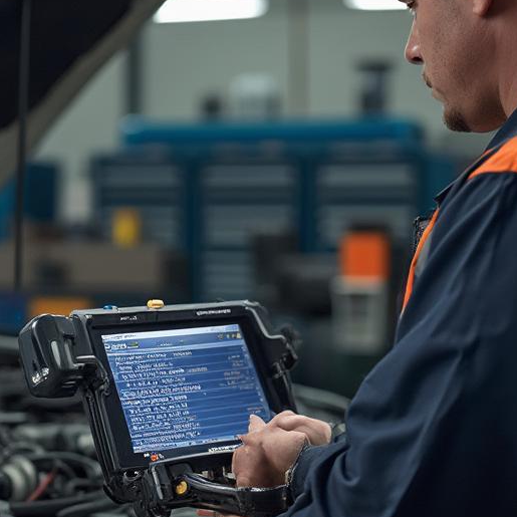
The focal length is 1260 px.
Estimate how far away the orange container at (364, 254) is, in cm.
615.2
